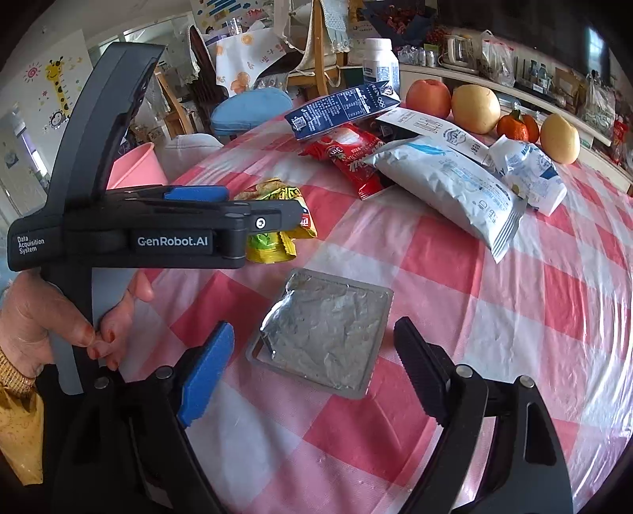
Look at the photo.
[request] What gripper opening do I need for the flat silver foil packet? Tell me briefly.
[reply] Just about 60 millimeters.
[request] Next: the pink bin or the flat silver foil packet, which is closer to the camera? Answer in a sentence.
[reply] I'd say the flat silver foil packet.
